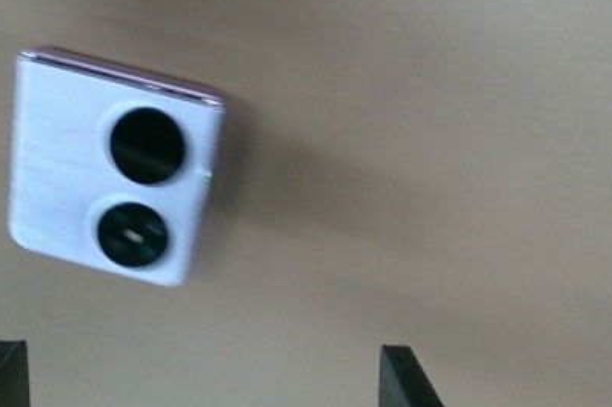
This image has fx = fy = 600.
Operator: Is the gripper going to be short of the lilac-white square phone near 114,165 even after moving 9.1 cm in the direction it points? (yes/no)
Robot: no
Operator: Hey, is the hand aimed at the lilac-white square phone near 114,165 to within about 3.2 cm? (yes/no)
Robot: no
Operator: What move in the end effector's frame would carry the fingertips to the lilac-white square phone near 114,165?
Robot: left by 3.7 cm, then up by 4.5 cm, then forward by 6.0 cm
